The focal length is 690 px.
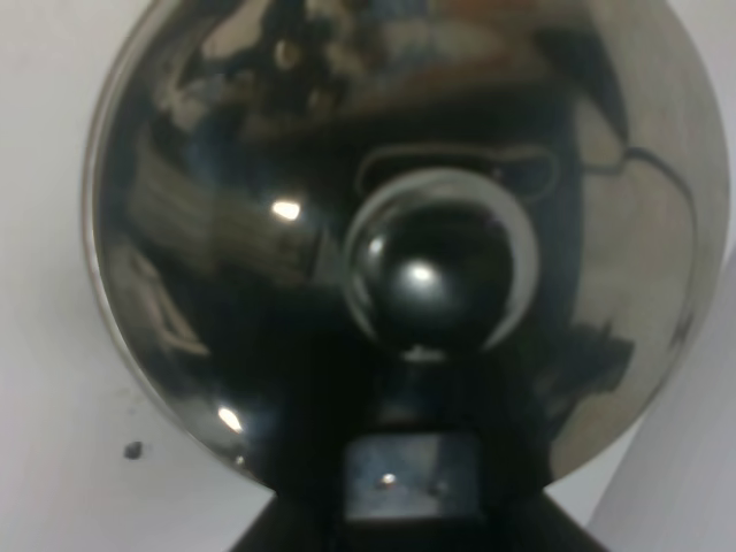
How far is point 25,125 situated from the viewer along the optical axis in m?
0.18

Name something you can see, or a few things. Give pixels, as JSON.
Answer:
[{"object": "stainless steel teapot", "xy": [403, 230]}]

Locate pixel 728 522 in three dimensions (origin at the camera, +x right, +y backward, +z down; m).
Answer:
(0.247, -0.475, 0.165)

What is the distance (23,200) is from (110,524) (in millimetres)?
156

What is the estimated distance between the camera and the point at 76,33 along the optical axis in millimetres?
179

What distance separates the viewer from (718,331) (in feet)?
1.52

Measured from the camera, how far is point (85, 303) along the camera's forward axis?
22.3 cm

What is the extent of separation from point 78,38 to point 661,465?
0.48 metres

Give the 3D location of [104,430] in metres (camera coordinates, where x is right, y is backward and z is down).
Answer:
(-0.096, -0.258, 0.055)

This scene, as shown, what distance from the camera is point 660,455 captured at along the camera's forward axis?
1.681 ft

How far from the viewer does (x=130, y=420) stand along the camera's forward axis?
0.26 m

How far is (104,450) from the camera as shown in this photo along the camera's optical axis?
10.36 inches

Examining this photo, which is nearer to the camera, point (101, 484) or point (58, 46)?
point (58, 46)

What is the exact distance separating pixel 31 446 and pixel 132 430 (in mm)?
35

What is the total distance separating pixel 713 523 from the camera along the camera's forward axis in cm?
48.5

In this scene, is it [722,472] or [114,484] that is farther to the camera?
[722,472]

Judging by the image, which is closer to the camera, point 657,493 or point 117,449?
point 117,449

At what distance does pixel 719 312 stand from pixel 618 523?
0.19 metres
